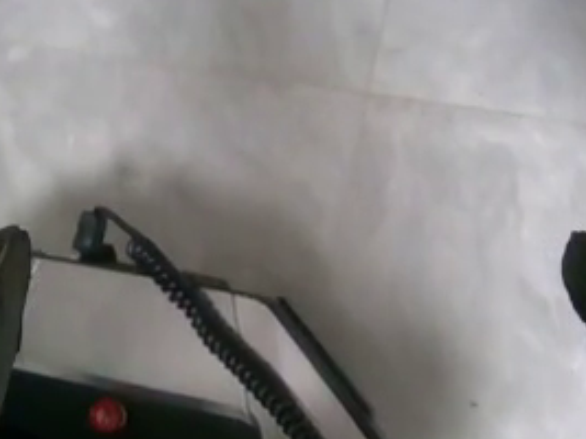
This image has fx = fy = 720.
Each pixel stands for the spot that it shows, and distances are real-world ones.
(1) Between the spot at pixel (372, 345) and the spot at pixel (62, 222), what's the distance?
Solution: That's roughly 410 mm.
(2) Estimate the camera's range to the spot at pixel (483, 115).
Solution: That's 783 mm.
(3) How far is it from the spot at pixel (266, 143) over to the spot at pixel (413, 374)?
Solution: About 306 mm, straight-line.
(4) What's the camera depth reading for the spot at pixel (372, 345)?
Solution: Estimated at 785 mm.
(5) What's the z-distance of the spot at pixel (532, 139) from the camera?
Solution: It's 769 mm away.
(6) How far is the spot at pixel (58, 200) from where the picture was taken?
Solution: About 888 mm.
